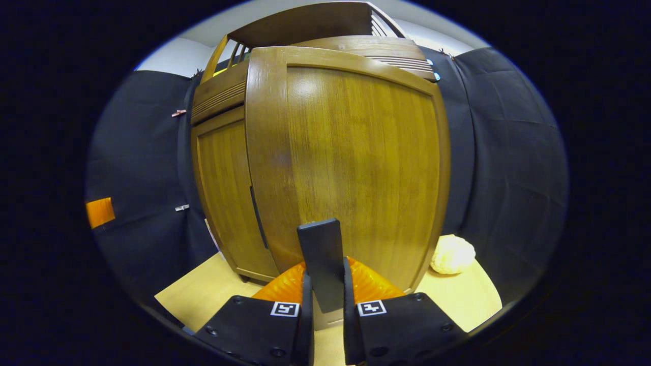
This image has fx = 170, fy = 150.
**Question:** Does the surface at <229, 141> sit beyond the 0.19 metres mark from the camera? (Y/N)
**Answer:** Y

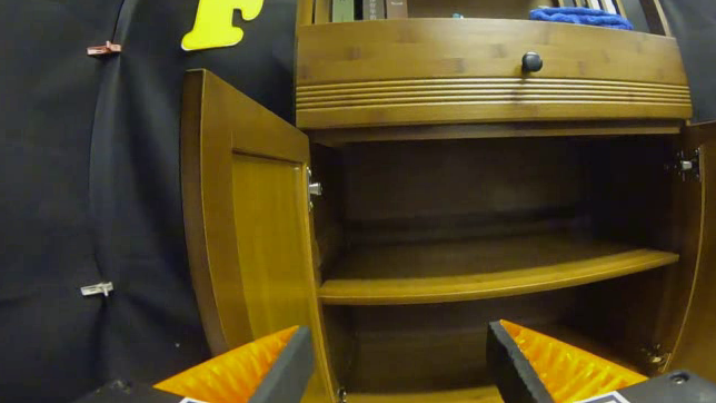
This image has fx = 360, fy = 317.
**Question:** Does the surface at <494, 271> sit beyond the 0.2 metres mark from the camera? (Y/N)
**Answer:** Y

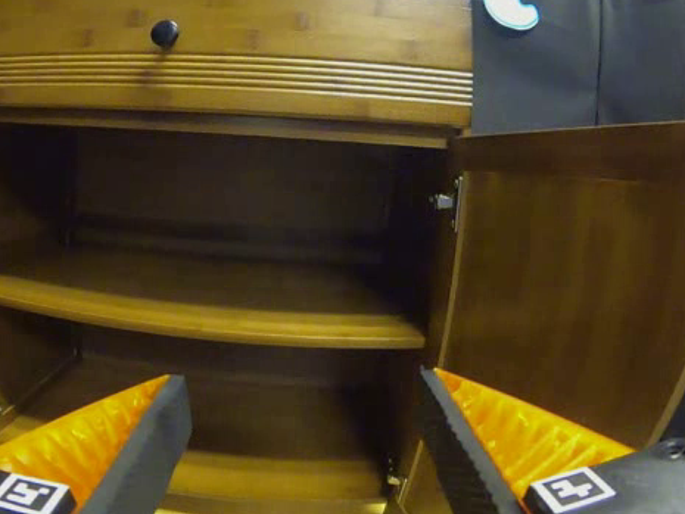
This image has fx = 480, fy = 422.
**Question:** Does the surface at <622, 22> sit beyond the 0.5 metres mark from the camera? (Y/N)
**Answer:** Y

